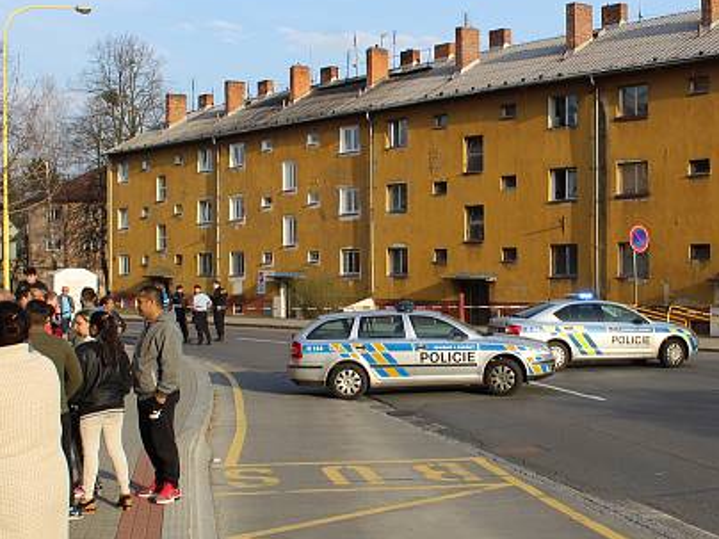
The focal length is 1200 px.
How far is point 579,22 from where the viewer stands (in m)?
49.3

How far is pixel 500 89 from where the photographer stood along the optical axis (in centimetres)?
4884

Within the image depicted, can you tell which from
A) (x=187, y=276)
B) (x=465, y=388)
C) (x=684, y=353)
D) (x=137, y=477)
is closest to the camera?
(x=137, y=477)

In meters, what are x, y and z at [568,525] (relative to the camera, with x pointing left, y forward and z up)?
(-1.60, 9.10, -1.97)

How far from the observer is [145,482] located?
11.0m

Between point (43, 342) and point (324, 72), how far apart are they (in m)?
59.1

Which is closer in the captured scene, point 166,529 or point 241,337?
point 166,529

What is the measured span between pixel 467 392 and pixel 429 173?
33.0 meters

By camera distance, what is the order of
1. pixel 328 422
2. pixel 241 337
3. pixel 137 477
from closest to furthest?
pixel 137 477 < pixel 328 422 < pixel 241 337

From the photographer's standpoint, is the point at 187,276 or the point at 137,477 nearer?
the point at 137,477

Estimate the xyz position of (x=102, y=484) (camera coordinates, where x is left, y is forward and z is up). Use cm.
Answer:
(222, 1074, -188)

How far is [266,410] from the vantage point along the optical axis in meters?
18.5

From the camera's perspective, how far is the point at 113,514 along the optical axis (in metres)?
9.34

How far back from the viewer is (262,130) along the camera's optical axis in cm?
6263

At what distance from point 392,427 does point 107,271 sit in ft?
214

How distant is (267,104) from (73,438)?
59407 millimetres

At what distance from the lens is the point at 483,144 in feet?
165

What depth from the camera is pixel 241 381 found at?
77.2 feet

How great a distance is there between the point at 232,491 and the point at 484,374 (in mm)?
9105

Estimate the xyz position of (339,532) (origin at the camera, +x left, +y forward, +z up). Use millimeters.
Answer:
(153, 9124, -1993)

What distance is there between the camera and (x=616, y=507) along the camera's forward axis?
9895mm

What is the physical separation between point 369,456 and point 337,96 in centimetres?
4959

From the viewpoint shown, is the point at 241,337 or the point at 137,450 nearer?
the point at 137,450
